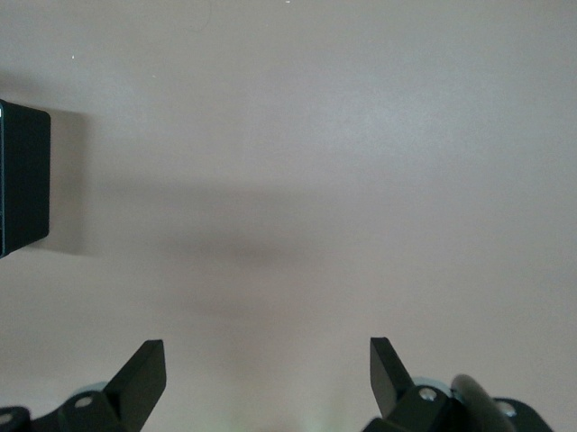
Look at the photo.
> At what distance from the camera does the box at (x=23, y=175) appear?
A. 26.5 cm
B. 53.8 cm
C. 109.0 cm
B
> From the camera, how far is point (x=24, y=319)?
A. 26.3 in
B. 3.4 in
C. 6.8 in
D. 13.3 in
A
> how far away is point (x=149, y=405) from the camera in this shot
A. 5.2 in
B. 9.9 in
A
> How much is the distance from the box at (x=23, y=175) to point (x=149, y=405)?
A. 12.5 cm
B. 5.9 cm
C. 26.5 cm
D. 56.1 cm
D
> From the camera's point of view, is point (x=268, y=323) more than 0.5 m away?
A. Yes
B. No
A
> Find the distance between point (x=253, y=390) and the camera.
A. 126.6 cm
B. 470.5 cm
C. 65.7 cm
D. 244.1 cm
C
